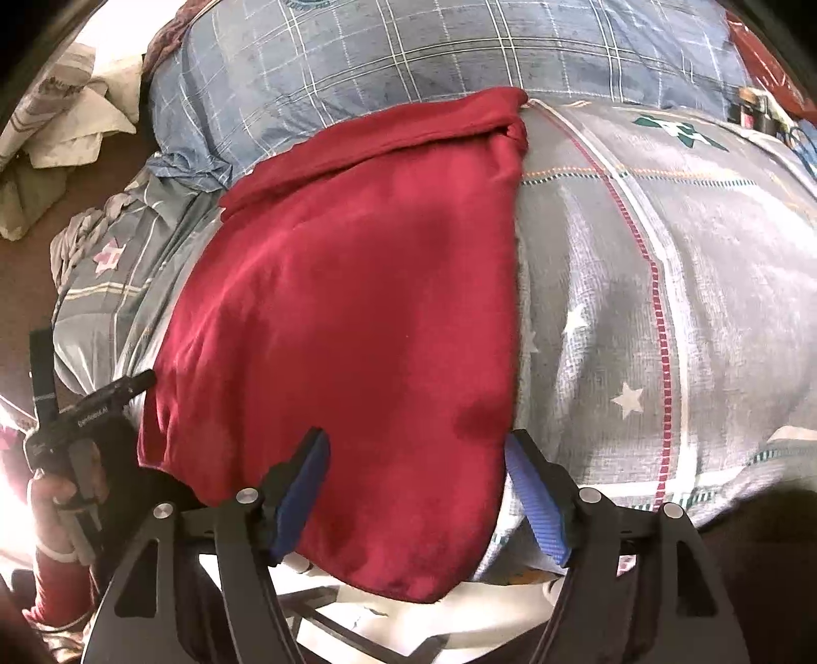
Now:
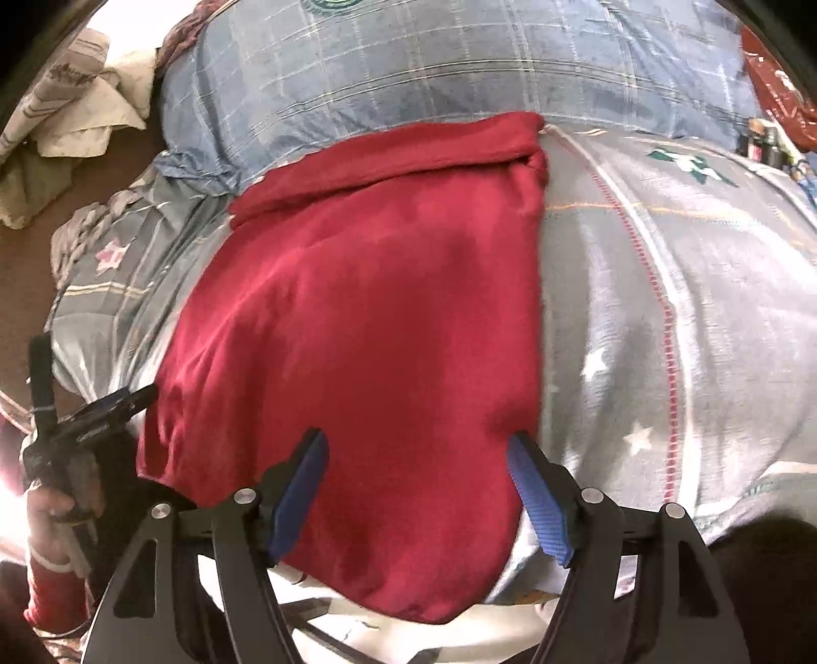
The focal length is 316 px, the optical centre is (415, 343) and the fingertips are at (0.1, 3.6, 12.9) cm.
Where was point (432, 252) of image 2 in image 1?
[409, 225]
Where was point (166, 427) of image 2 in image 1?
[163, 415]
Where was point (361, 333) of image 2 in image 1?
[341, 310]
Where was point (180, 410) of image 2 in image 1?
[175, 398]
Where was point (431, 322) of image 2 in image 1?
[408, 293]
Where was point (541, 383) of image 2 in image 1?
[519, 350]
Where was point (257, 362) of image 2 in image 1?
[242, 345]
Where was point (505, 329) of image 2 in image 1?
[481, 296]
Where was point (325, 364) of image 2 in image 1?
[305, 343]
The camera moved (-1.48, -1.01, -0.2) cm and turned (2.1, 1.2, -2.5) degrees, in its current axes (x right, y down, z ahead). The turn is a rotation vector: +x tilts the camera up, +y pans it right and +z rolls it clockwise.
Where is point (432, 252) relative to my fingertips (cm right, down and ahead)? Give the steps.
In image 1: (409, 225)
Lens distortion: small
Without the rotation = (409, 225) rotated by (-2.1, -1.2, 2.5) degrees = (407, 238)
Parallax in x = 407 − 432 = -25 px
Pixels from centre = 407 − 415 = -8 px
Depth = (focal length × move right − pixels from centre × move ahead) / parallax = (316 × (-1.48) − (-8) × (-0.2)) / (-25) = (-467.68 − 1.6) / (-25) = -469.28 / (-25) = 18.8 cm
Right of the camera ≈ 1.1 cm
Down from the camera ≈ -5.6 cm
From the fingertips = (right, down, depth) − fingertips = (1.1, -5.6, 18.8) − (0.1, 3.6, 12.9) = (1.0, -9.2, 5.9) cm
Between the fingers? no
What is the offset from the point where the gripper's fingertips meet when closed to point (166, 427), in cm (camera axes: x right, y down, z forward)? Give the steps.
In image 1: (163, 415)
Lens distortion: too large to triangulate
Estimated depth ≈ 20.2 cm
Right of the camera ≈ -21.5 cm
Down from the camera ≈ 7.2 cm
From the fingertips = (right, down, depth) − fingertips = (-21.5, 7.2, 20.2) − (0.1, 3.6, 12.9) = (-21.6, 3.6, 7.3) cm
Between the fingers? no
